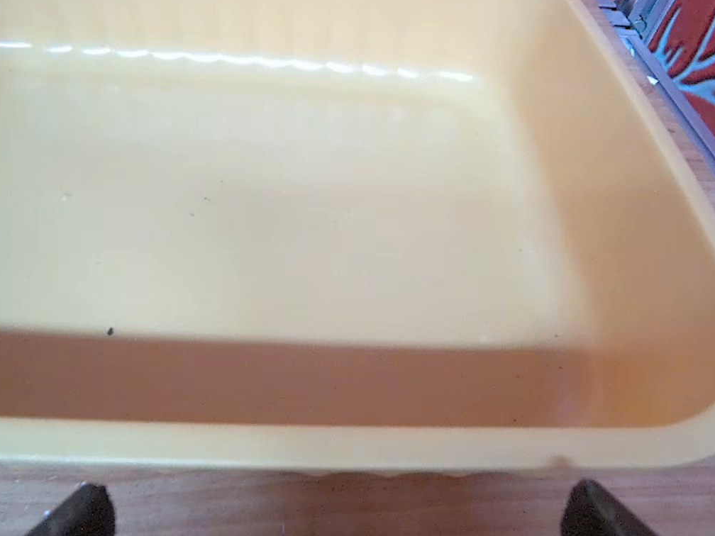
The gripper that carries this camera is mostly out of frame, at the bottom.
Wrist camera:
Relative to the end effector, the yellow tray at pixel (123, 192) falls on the left.
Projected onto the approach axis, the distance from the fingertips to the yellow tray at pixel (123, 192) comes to 150 mm.
